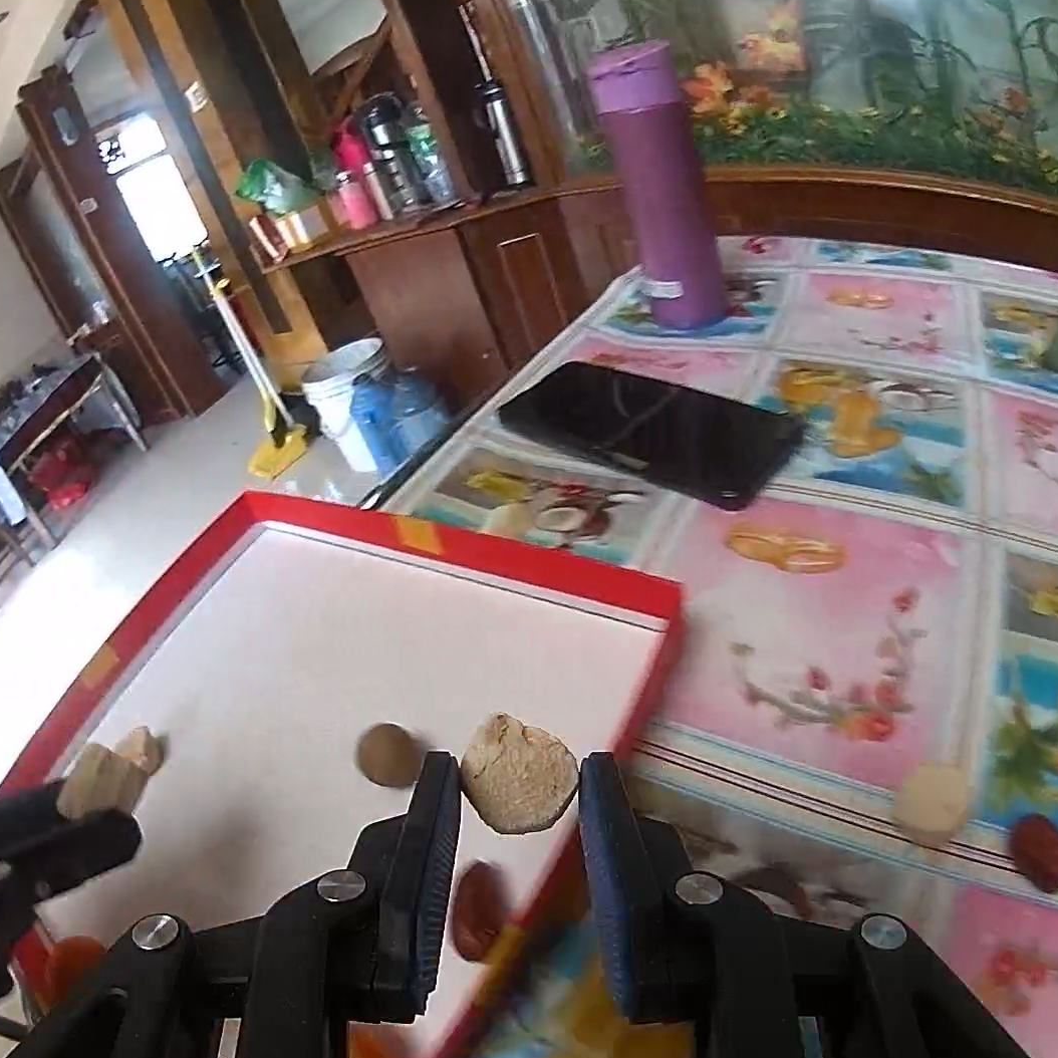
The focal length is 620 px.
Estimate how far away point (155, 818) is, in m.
0.23
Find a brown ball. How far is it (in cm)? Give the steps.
Position in the image: (385, 754)
Opposite edges: (379, 784), (399, 725)
Span in the image = sqrt((399 - 379)**2 + (784 - 725)**2) = 62 px
Real span ~ 2.1 cm
Depth = focal length * real span / span in the image = 620 * 2.1 / 62 = 21.0 cm
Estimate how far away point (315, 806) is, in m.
0.21
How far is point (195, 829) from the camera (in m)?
0.22
